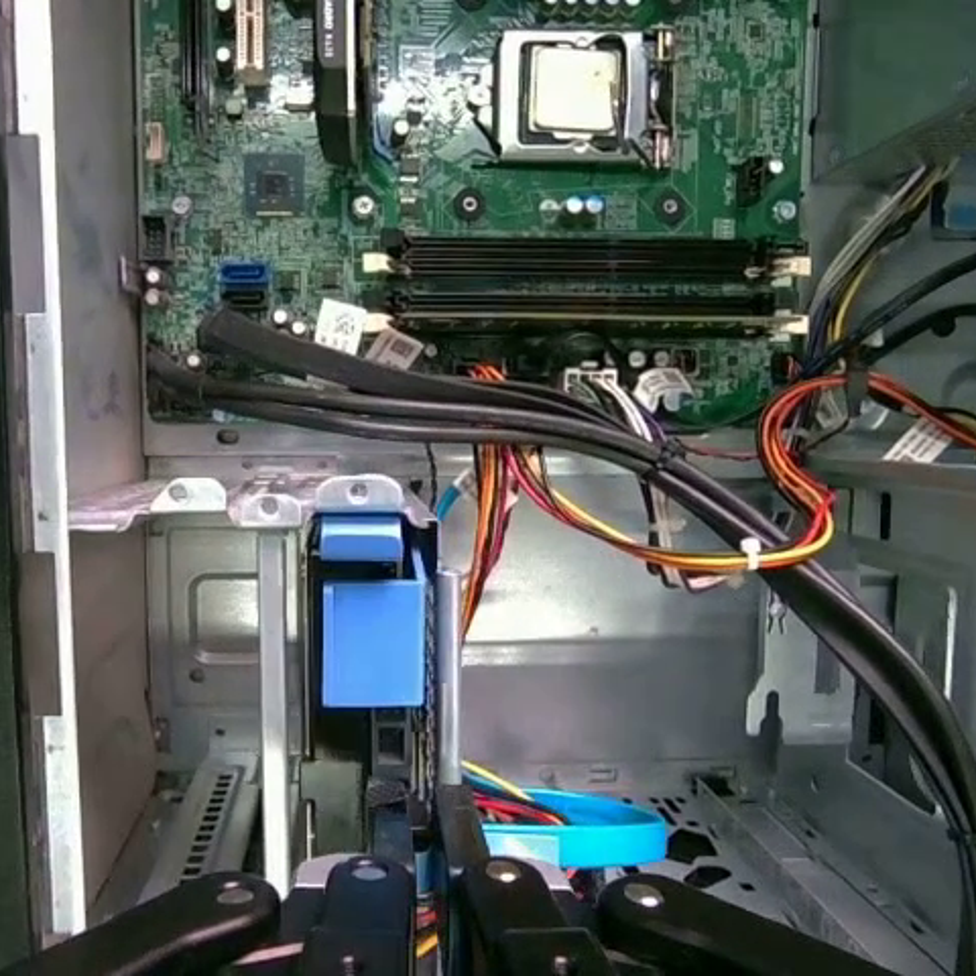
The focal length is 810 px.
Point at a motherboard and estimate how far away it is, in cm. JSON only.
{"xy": [537, 188], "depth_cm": 29.3}
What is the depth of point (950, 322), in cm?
31.0
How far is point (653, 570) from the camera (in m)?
0.270
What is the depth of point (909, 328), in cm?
30.9
